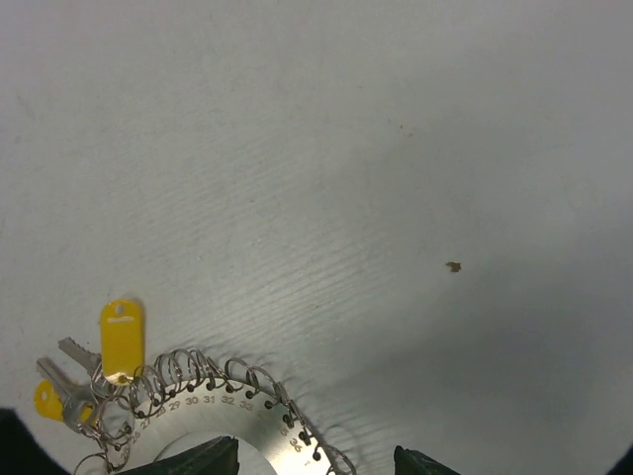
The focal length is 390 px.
Would you say pixel (182, 328) sits under 0.4 metres away from the camera?
a: No
b: Yes
b
Would you say pixel (494, 262) sits under 0.29 metres away from the camera?
a: No
b: Yes
b
Would you say pixel (435, 175) sits under 0.09 metres away from the camera?
a: Yes
b: No
b
Would you say pixel (63, 37) sits under 0.39 metres away from the camera?
a: No
b: Yes
b
Would you say pixel (168, 436) sits under 0.39 metres away from the camera?
a: No
b: Yes
b
Would you say pixel (372, 363) sits under 0.27 metres away from the camera?
a: Yes
b: No
a
If I'm looking through this camera, how far away is pixel (508, 141)?
a: 0.110 metres
b: 0.070 metres
c: 0.170 metres
c
